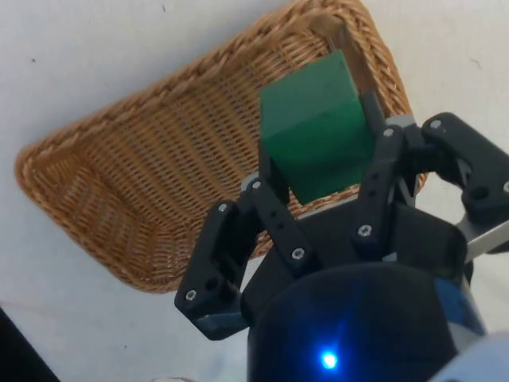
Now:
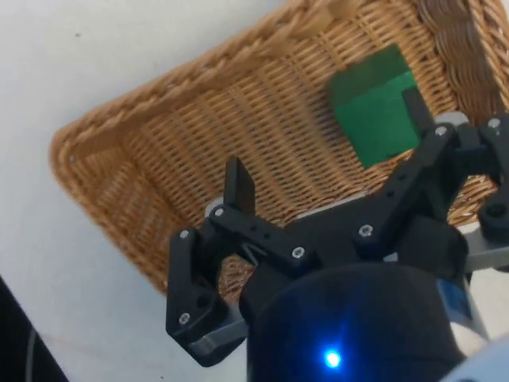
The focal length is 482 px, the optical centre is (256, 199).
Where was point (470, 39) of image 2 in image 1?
[366, 72]
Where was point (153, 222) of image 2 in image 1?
[109, 219]
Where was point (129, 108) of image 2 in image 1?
[84, 130]
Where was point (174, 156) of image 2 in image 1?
[125, 161]
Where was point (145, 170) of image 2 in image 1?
[99, 173]
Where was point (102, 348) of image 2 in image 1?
[66, 326]
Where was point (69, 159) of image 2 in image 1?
[32, 172]
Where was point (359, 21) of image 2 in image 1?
[279, 51]
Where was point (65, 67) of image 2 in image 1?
[22, 86]
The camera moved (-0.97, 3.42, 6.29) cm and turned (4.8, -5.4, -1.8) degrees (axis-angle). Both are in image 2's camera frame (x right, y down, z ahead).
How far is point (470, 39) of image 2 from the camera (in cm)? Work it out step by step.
Same point in image 1: (366, 72)
Lens distortion: small
Corrected for the turn = (366, 72) rotated by (-4.8, 5.4, 1.8) degrees = (416, 116)
Shift in y = 116 - 39 = 77 px
Pixels from centre = 116 - 199 = -83 px
Depth = (focal length * move down - pixels from centre * move ahead) / shift = (482 * 3.42 - (-83) * 6.29) / 77 = (1648.44 - (-522.07)) / 77 = 2170.51 / 77 = 28.2 cm
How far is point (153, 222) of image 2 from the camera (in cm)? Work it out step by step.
Same point in image 1: (109, 219)
Lens distortion: small
Corrected for the turn = (109, 219) rotated by (-4.8, 5.4, 1.8) degrees = (155, 255)
Shift in y = 255 - 222 = 33 px
Pixels from centre = 255 - 199 = 56 px
Depth = (focal length * move down - pixels from centre * move ahead) / shift = (482 * 3.42 - 56 * 6.29) / 33 = (1648.44 - 352.24) / 33 = 1296.2 / 33 = 39.3 cm
